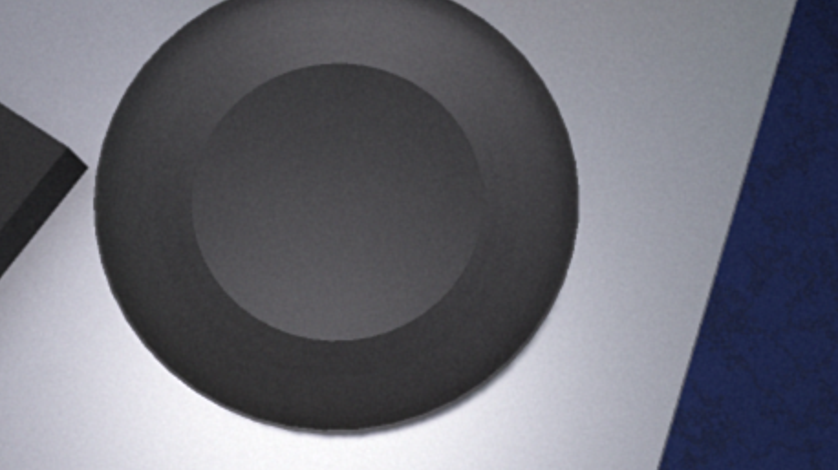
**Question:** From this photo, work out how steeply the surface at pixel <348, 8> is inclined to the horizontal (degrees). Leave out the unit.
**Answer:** 24

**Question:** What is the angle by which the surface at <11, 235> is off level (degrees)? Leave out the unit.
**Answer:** 90

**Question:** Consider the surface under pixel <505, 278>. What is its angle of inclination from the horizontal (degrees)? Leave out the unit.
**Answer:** 22

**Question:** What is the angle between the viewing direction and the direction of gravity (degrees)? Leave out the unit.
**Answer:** 16

